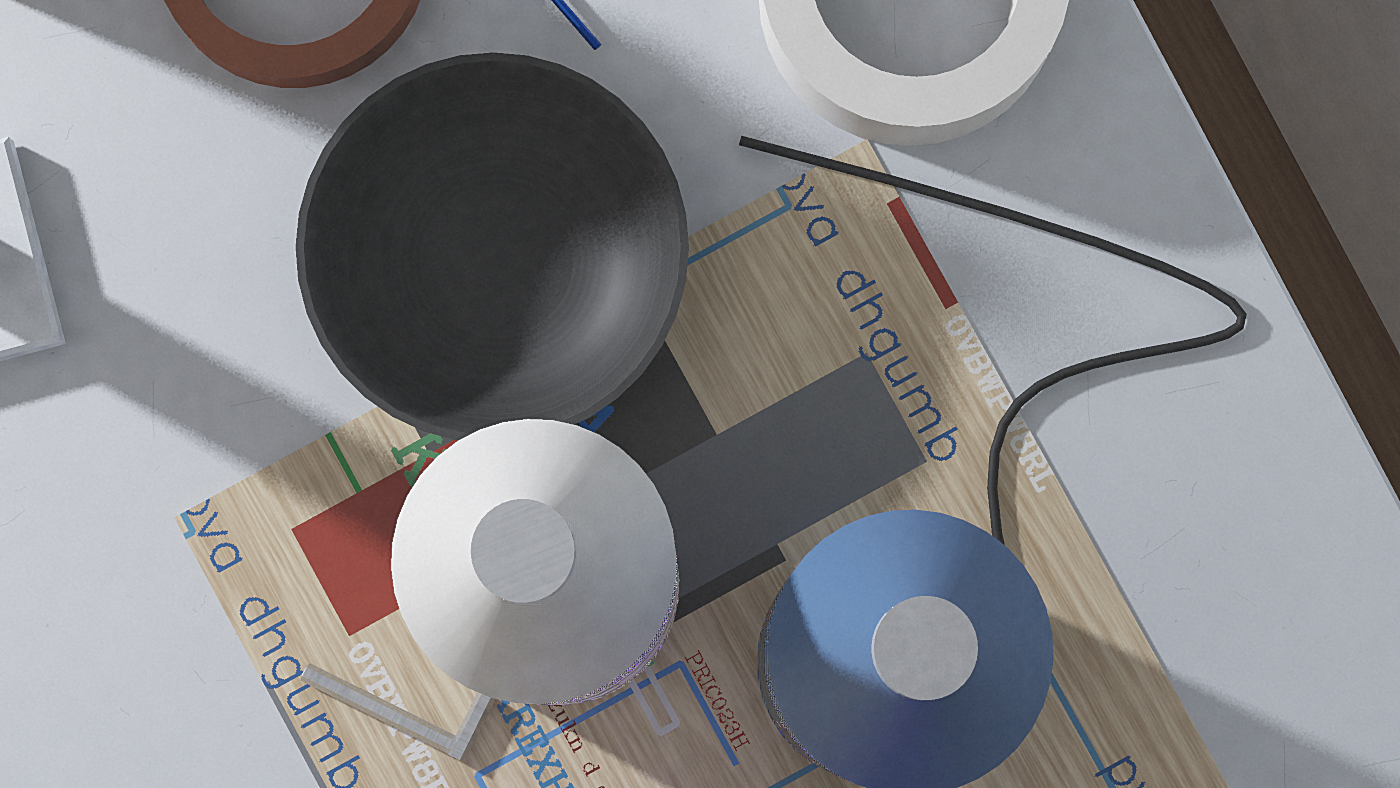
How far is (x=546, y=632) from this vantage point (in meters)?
1.164

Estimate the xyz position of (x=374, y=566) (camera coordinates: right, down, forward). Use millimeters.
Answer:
(-120, 64, 1437)

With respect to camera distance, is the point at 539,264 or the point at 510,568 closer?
the point at 510,568

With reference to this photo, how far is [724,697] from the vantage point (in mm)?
1433

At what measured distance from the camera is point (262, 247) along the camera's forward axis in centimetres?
144.7

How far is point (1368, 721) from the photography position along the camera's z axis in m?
1.433

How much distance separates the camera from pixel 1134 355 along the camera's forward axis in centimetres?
143.9

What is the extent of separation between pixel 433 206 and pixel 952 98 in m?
0.197

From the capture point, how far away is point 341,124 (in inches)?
55.25

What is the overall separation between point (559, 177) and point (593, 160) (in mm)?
16

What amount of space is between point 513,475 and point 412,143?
293 millimetres

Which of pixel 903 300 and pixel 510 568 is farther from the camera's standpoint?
pixel 903 300

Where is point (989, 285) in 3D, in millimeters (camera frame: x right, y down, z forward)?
(107, -40, 1446)

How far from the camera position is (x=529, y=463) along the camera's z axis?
1177mm

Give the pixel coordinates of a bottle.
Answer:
[906,652]

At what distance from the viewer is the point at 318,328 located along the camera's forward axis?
1397 millimetres

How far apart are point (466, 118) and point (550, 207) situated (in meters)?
0.045
